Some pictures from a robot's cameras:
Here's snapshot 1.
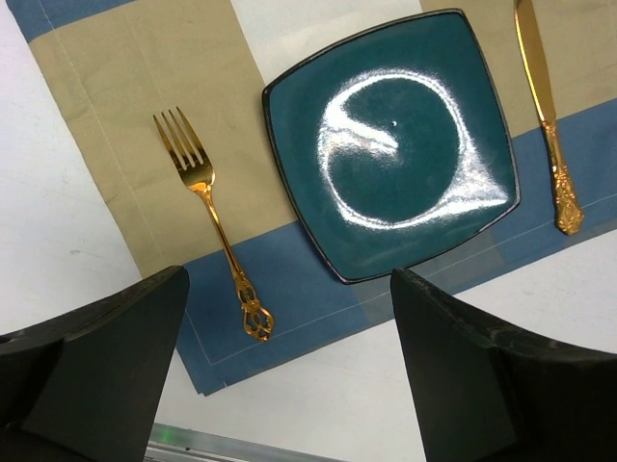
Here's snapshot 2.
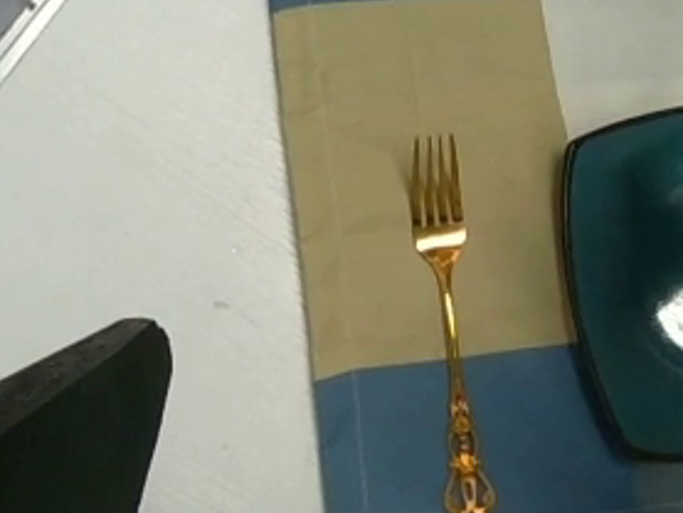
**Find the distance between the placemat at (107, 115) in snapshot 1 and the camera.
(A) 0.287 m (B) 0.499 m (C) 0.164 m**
A

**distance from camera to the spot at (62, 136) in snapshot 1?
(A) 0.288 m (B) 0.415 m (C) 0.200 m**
A

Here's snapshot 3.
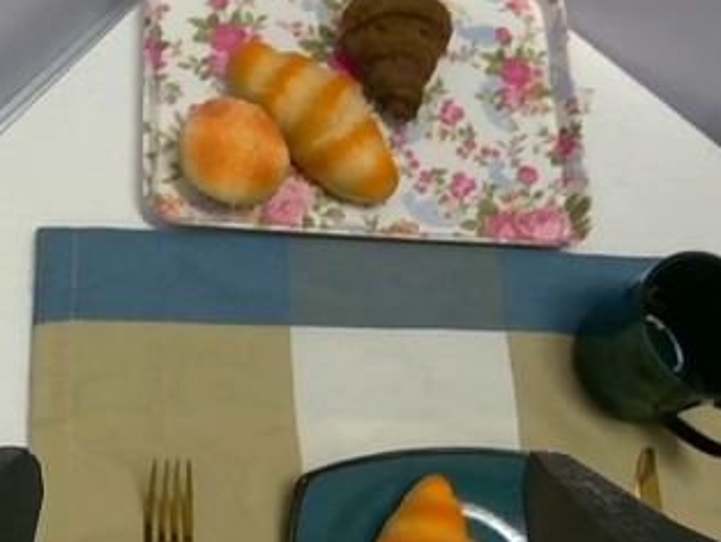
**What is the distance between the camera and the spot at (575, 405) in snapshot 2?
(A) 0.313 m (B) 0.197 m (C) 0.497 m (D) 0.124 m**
C

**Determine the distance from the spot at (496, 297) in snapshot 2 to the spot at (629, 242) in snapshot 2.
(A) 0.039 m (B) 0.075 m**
B

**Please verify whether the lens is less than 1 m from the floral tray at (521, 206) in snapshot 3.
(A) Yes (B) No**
A

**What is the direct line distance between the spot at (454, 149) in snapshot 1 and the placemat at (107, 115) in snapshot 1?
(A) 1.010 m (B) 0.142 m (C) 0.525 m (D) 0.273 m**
D

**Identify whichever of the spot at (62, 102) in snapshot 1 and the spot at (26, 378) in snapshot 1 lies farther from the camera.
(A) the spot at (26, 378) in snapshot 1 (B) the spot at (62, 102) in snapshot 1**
B

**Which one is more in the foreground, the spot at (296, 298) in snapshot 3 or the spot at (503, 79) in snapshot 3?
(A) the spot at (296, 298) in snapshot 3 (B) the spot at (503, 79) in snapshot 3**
A

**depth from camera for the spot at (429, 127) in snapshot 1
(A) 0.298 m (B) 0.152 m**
A

